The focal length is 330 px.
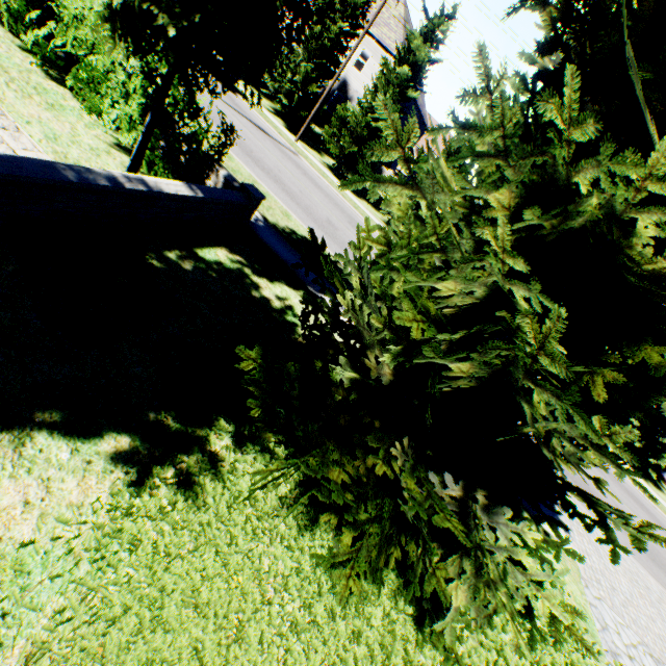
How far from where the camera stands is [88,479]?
9.24 ft

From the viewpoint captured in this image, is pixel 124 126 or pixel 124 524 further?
pixel 124 126

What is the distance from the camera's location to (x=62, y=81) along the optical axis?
7148 millimetres

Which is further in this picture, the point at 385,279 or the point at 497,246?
the point at 385,279

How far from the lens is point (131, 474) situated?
3047 millimetres

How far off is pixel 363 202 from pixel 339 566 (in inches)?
914

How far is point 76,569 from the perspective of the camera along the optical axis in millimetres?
2414

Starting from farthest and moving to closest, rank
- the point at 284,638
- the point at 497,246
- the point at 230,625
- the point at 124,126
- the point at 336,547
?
1. the point at 124,126
2. the point at 336,547
3. the point at 284,638
4. the point at 230,625
5. the point at 497,246

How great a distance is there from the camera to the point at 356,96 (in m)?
27.6

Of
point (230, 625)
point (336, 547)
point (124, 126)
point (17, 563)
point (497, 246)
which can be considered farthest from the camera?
point (124, 126)

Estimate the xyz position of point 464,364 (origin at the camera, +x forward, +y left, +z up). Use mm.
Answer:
(2275, -899, -217)

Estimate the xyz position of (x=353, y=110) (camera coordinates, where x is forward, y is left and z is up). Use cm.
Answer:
(2089, -127, 1394)

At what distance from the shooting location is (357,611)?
351 cm

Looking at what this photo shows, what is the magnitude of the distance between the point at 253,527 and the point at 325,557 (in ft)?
2.58

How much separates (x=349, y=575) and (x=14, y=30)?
476 inches

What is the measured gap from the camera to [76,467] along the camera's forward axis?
281 centimetres

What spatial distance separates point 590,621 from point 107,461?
8819 mm

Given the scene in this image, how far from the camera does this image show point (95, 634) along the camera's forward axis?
7.29ft

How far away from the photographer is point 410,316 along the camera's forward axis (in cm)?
252

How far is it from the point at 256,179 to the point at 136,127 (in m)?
4.89

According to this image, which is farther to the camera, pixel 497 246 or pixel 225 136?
pixel 225 136

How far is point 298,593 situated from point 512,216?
12.5ft

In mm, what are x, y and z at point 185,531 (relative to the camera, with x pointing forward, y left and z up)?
(3020, 1335, -1798)
